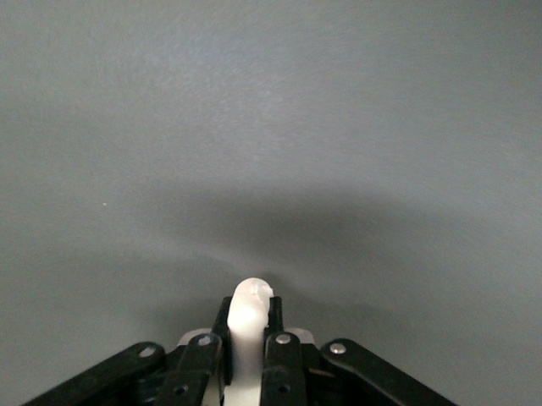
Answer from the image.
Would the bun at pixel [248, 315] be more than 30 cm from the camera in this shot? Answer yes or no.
No
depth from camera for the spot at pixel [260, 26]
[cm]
Approximately 15.5 cm
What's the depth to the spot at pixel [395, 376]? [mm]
Approximately 97 mm
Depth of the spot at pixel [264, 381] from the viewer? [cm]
Approximately 9.1 cm
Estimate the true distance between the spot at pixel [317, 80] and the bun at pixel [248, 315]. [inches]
Approximately 4.4 in
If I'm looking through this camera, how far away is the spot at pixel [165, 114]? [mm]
Approximately 163 mm
